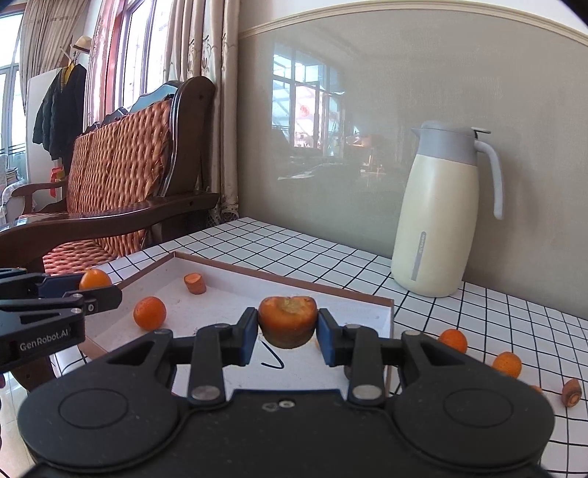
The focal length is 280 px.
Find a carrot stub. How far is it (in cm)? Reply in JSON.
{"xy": [195, 283], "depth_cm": 38.0}
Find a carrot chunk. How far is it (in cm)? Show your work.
Position in the image: (287, 320)
Edges: (287, 296), (287, 349)
Size in the image = 349 − 296 = 53 px
Physical size ≈ 2.7 cm
Distance from the camera = focal length × physical size ÷ size in the image = 280 × 2.7 ÷ 53 = 14.3 cm
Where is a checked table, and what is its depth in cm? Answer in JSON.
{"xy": [477, 323], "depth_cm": 33.1}
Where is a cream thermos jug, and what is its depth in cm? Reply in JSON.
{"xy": [439, 213], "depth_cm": 35.8}
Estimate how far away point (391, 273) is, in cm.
46.3
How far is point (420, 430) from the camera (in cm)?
4.2
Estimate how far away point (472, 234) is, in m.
0.366
